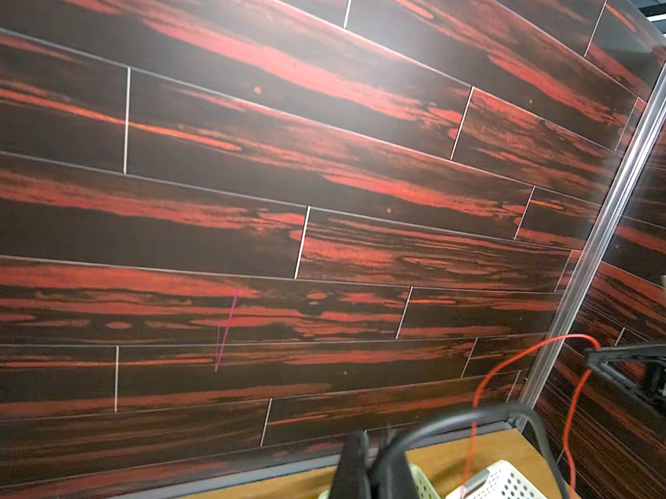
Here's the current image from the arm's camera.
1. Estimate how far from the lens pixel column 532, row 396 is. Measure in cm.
90.5cm
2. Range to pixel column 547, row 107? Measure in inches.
23.6in
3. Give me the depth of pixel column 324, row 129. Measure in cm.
49.1cm
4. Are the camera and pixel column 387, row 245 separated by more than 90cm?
no
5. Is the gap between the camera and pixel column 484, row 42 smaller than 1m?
yes
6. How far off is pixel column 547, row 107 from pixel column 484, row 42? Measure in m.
0.188m
